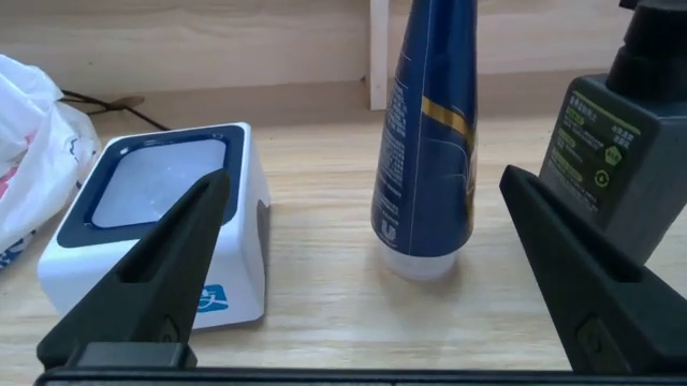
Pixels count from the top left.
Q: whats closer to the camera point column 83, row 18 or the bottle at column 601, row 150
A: The bottle at column 601, row 150 sits closer.
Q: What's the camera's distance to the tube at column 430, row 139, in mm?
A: Looks like 138 mm.
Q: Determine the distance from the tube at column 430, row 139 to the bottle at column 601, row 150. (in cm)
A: 9.2 cm
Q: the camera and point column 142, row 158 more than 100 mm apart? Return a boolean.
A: true
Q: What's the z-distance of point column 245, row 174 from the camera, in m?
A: That's 0.197 m.
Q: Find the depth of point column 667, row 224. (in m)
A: Point column 667, row 224 sits about 0.165 m away.
